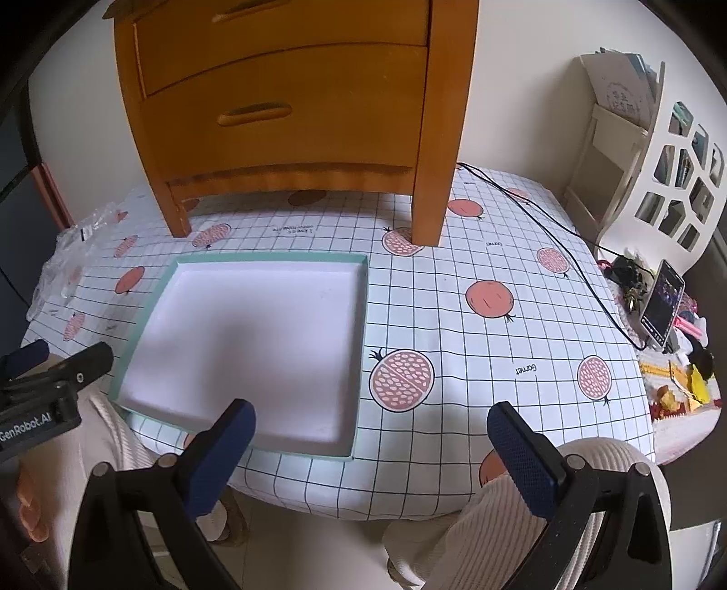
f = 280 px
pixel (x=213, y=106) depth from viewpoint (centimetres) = 24
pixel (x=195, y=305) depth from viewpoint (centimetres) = 32
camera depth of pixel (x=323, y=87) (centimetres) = 23
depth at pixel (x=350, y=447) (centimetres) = 23
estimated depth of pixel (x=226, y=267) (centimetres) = 36
